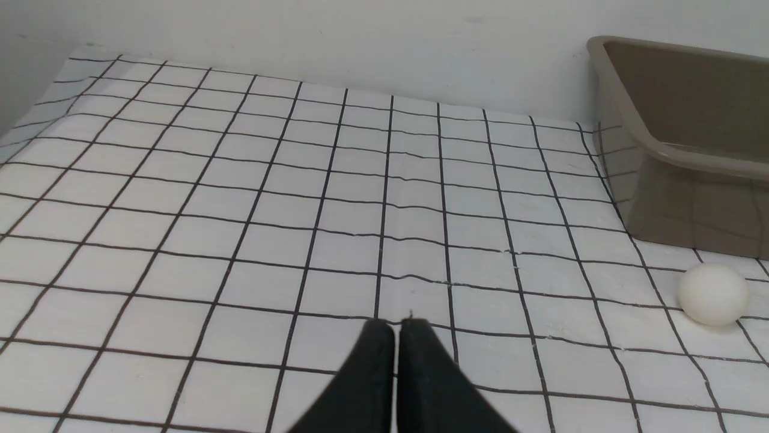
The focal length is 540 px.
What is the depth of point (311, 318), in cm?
32.0
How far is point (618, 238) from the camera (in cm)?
41.6
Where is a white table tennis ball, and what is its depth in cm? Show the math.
Position in the image: (714, 295)
Edges: (708, 324), (719, 263)
Size in pixels = √((719 - 708)² + (324 - 263)²) = 62 px
Real size ≈ 4.0 cm
Distance from the camera = focal length × real size / size in pixels = 540 × 4.0 / 62 = 34.8 cm
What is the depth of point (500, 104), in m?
0.565
